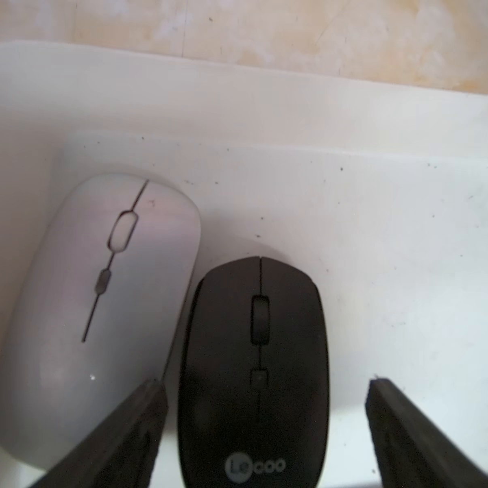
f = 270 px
Q1. the storage box at column 417, row 254 less than 7 centimeters from the end effector fingertips
A1. nope

Q2. Quick sanity check: is the black mouse at column 254, row 371 closer than 2 centimeters to the end effector tips?
A2. yep

